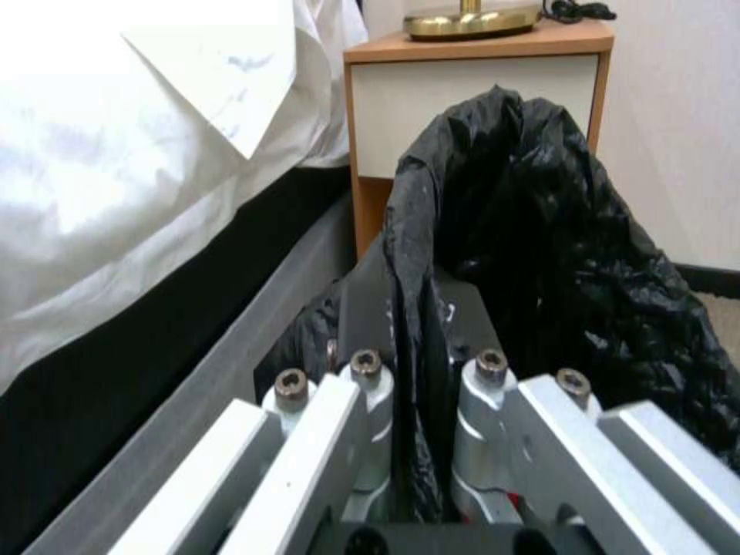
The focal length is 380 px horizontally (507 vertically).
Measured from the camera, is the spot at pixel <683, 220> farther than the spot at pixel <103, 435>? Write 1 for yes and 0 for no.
1
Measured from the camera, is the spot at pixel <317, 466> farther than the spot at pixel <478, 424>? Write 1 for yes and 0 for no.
0
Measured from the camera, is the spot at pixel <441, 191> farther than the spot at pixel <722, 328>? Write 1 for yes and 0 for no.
0
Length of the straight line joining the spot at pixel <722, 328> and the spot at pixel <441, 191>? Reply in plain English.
Close to 93.7 centimetres.
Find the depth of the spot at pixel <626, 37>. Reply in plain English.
I'd estimate 73.2 centimetres.
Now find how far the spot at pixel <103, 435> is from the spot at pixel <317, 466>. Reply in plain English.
About 41.7 centimetres apart.
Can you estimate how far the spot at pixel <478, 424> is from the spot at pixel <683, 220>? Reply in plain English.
About 99.3 centimetres apart.
